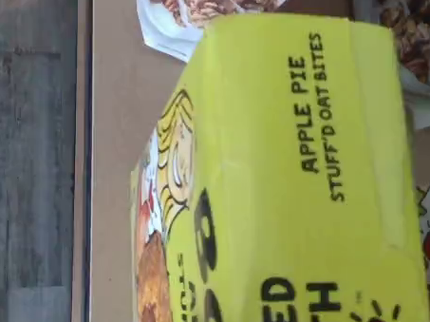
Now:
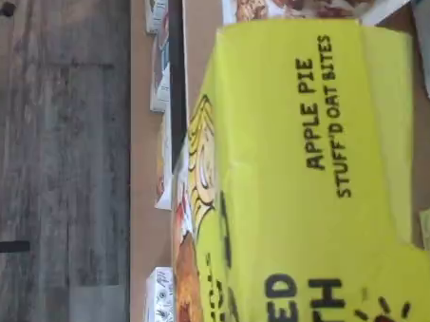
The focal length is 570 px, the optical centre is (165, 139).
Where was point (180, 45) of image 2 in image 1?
[90, 22]
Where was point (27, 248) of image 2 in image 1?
out of view
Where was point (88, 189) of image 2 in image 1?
[31, 185]
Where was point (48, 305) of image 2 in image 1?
out of view
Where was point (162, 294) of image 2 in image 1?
hidden
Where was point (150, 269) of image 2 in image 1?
hidden
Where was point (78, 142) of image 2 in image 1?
[20, 135]
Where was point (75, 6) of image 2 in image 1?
out of view
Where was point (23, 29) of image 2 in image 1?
out of view
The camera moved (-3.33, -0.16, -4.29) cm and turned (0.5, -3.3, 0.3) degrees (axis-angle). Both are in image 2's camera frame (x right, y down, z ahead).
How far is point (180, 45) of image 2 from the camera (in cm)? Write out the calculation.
In image 1: (90, 22)
Lens distortion: small
Corrected for the turn = (90, 22) rotated by (-0.5, 3.3, -0.3) degrees = (123, 28)
Parallax in x = 123 - 180 = -57 px
Pixels from centre = 123 - 165 = -42 px
Depth = (focal length * move right - pixels from centre * move ahead) / parallax = (570 * (-3.33) - (-42) * (-4.29)) / (-57) = (-1898.1 - 180.18) / (-57) = -2078.28 / (-57) = 36.5 cm
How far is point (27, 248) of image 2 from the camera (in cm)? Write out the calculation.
In image 1: out of view, so can't triangulate
Depth ≈ 100.0 cm
